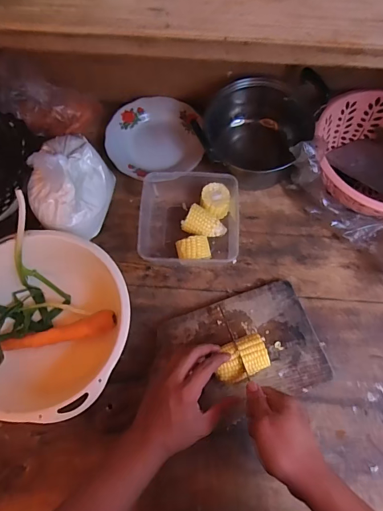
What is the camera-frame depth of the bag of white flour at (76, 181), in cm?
58.4
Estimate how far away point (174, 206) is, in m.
0.604
